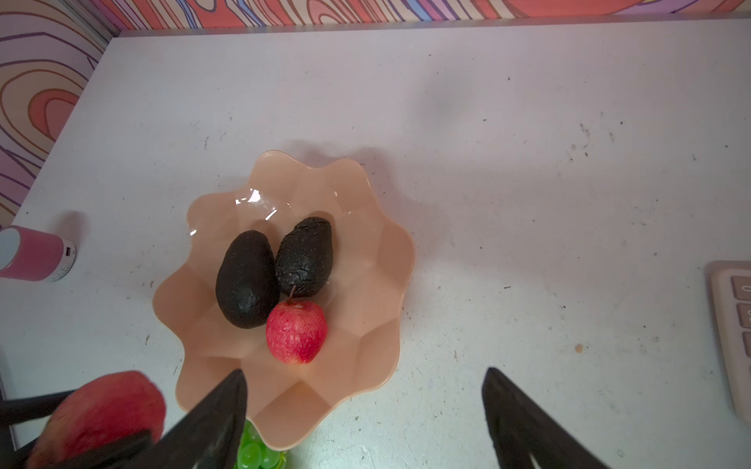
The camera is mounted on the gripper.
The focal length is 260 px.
**Could the gripper sweep through the whole right half of the photo and hit the avocado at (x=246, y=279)?**
No.

**Which side of the photo is the avocado not on, right or left?**
Right.

